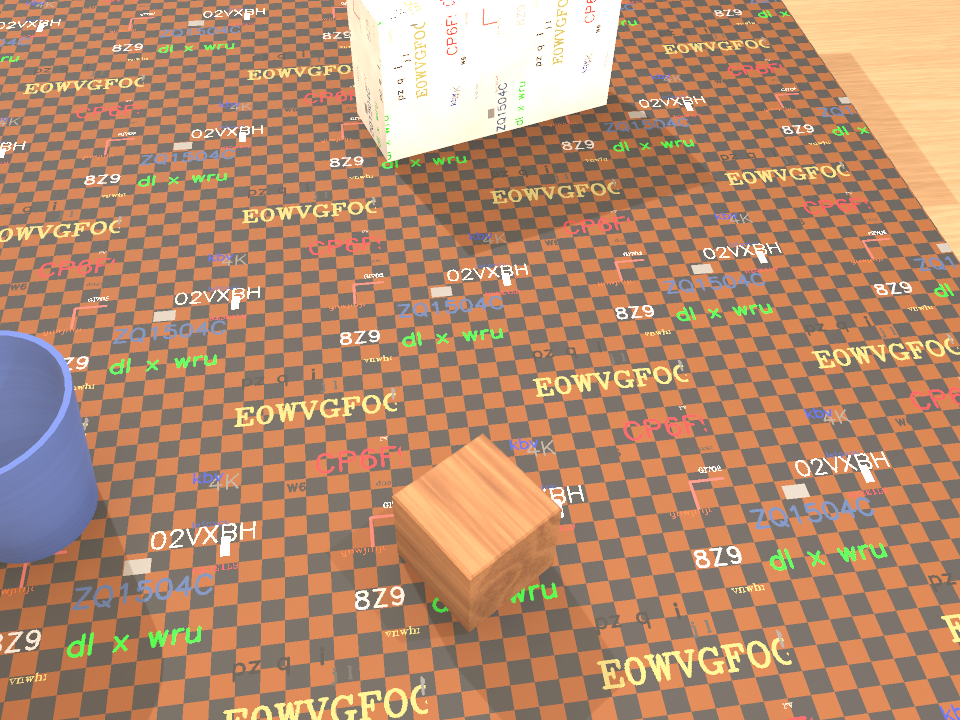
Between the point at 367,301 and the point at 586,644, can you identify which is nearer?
the point at 586,644

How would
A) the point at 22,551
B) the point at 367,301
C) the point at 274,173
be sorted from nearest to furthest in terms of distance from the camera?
the point at 22,551, the point at 367,301, the point at 274,173

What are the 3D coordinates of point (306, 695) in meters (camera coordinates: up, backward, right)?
(-0.145, -0.399, -0.075)

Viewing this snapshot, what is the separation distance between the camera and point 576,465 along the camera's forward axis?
47.9 cm

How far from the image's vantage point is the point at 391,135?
0.62 meters

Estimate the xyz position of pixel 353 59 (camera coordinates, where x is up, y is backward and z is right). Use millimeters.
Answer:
(207, -636, -87)

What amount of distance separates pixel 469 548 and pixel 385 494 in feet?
0.29

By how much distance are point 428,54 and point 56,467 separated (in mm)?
341

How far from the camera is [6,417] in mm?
450

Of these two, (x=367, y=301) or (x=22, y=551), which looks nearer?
(x=22, y=551)

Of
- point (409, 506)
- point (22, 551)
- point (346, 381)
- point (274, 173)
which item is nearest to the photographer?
point (409, 506)

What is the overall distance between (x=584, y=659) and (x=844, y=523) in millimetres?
152

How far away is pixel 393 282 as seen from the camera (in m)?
0.56

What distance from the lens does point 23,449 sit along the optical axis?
0.47m

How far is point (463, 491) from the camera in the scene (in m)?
0.41

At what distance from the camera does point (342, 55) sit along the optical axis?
2.371ft

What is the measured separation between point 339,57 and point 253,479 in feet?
1.28

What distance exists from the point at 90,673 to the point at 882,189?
0.56 metres

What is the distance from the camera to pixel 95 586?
1.412 feet

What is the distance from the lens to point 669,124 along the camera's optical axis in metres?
0.67

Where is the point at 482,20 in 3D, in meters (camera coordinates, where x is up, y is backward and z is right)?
(0.216, -0.587, 0.002)

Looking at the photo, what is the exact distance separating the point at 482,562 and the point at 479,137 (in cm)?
36.4
